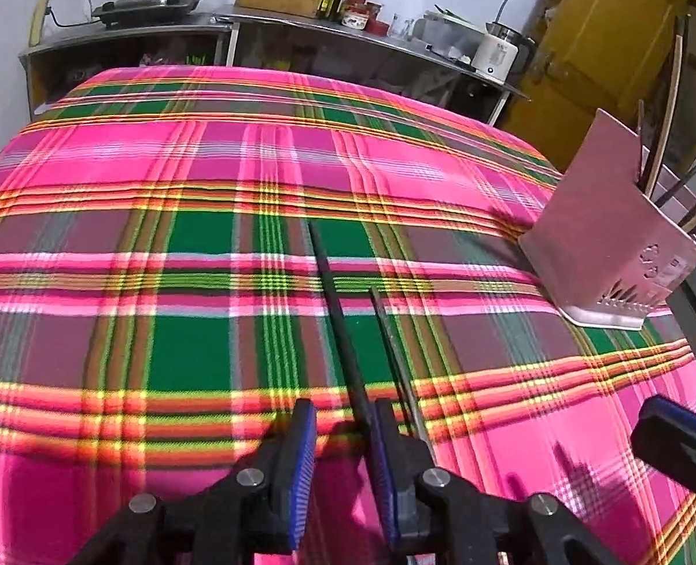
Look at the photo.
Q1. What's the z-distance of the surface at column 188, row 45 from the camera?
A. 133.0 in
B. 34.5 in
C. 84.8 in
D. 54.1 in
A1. B

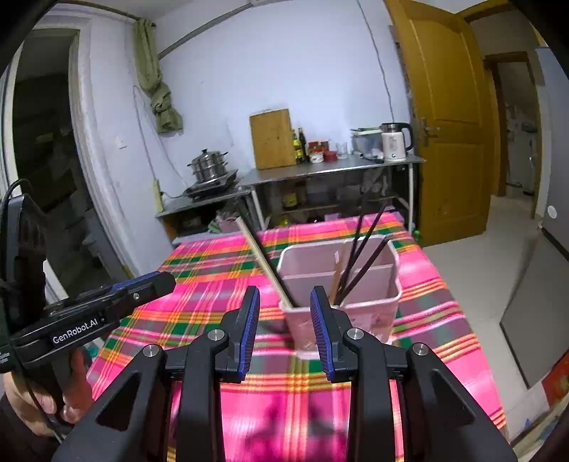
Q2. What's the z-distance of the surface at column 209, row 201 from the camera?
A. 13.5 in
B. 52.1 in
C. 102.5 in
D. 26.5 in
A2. B

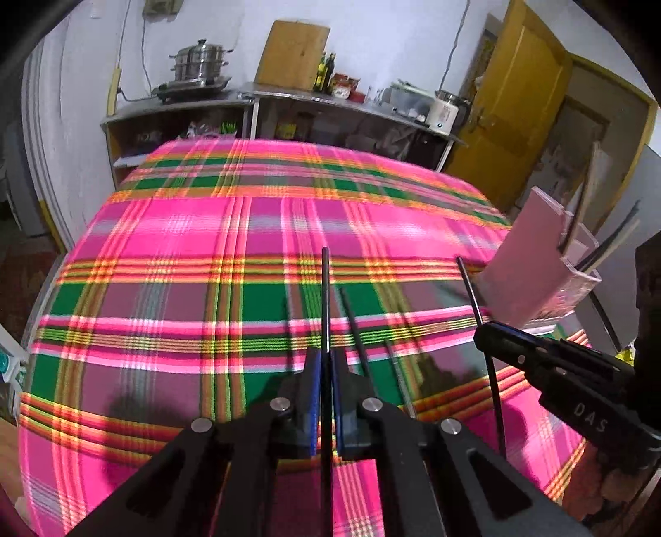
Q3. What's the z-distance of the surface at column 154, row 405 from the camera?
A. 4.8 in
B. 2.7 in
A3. A

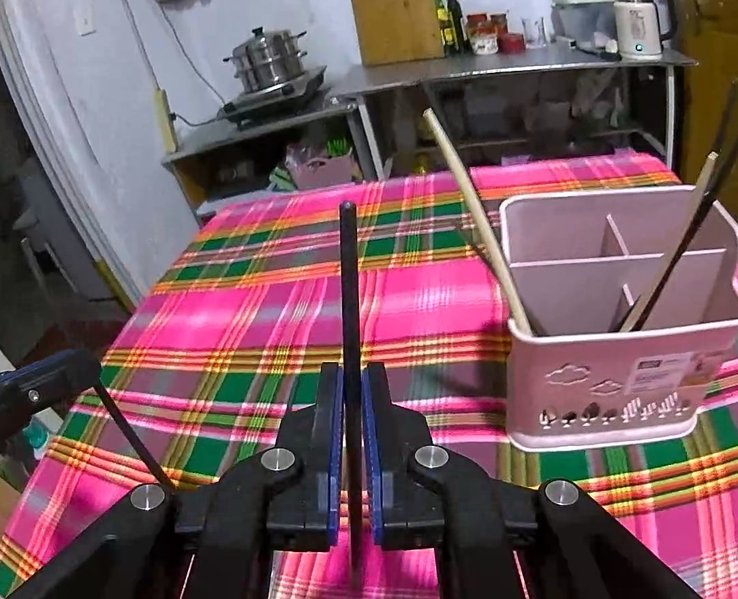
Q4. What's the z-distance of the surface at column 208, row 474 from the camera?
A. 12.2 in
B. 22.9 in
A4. A

